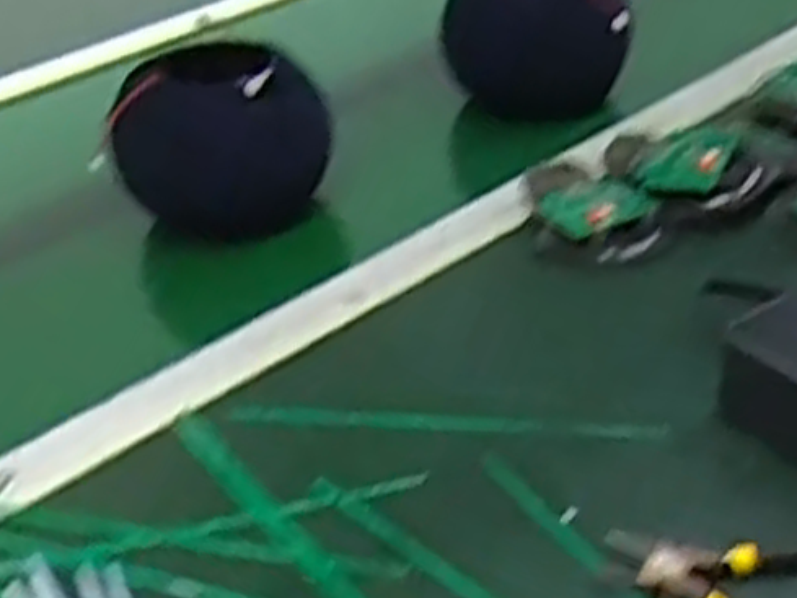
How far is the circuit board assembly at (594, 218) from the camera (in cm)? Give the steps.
Endpoints: (524, 184), (664, 236)
Physical span ≈ 9.1 cm
Span in the image = √((664 - 524)² + (236 - 184)²) = 149 px
Focal length ≈ 1220 px
Depth = focal length · physical span / span in the image = 1220 · 9.1 / 149 = 74.5 cm
